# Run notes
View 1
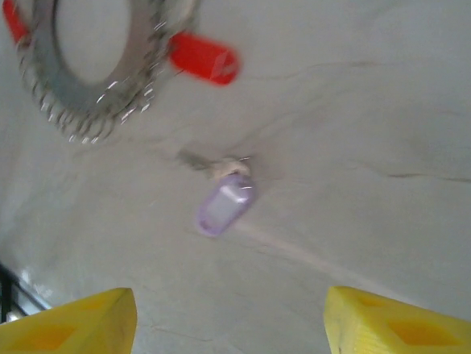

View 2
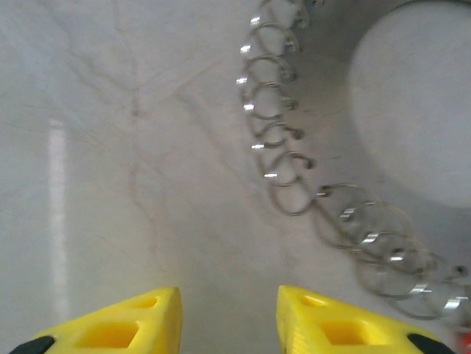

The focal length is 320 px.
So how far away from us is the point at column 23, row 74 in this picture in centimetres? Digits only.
11.5
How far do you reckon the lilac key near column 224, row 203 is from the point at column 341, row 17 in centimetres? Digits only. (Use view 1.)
11.5
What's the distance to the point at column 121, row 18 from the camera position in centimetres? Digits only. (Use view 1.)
21.6
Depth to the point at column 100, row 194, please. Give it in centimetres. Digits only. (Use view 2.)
11.1
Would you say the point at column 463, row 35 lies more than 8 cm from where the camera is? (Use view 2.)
yes
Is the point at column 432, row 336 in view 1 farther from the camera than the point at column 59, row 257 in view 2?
no
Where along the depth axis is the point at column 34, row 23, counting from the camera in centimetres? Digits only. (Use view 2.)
11.9
